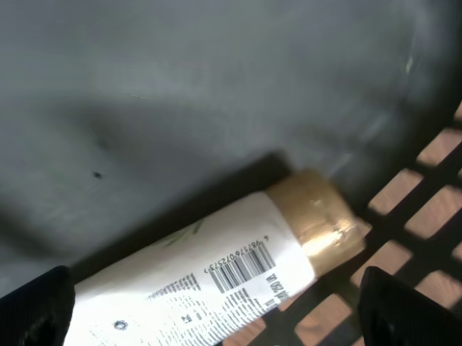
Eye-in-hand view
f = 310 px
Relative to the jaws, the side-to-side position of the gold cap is 43 millimeters right.
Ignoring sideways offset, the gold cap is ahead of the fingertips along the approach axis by 39 millimeters.
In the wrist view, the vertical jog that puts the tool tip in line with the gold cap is 3 millimeters up.
